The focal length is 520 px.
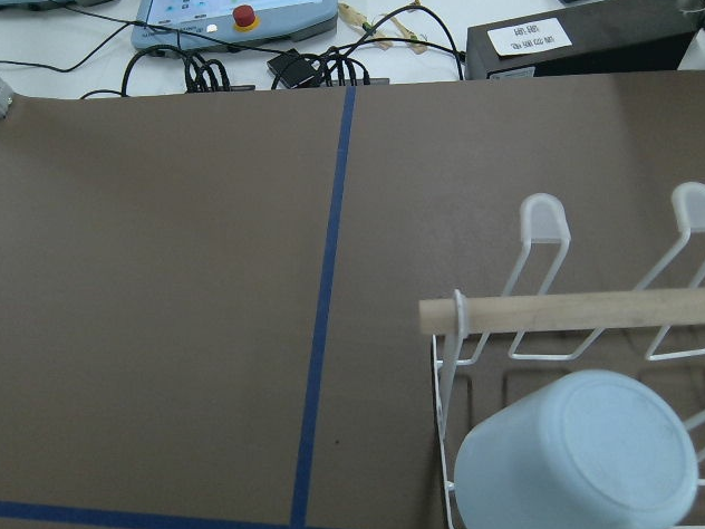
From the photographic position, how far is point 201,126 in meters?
0.51

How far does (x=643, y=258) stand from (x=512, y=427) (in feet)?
0.80

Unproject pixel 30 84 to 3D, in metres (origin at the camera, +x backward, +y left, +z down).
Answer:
(-0.753, 0.472, -0.264)

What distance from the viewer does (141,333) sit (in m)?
0.41

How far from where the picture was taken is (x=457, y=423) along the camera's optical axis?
1.121ft

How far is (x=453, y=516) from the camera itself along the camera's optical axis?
1.035 feet

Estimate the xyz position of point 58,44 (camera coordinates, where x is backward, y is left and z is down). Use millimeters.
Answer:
(-795, 455, -341)

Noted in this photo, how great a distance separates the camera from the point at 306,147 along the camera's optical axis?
48.1cm

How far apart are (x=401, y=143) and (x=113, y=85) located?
0.48 metres

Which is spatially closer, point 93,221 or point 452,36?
point 93,221

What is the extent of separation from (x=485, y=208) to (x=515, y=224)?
28mm

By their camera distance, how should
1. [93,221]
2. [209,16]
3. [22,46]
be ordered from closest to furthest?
1. [93,221]
2. [209,16]
3. [22,46]

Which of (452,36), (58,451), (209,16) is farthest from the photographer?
(209,16)

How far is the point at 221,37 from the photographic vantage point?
0.70 m

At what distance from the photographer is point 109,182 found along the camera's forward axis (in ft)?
1.61

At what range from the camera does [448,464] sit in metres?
0.33

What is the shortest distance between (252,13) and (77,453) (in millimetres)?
574

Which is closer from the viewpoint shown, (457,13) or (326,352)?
(326,352)

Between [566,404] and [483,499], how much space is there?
64 mm

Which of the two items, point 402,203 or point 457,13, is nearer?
point 402,203

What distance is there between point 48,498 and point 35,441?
4.4cm

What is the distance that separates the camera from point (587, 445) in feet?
0.58

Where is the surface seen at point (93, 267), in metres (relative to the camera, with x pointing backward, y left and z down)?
(-0.444, 0.223, 0.002)
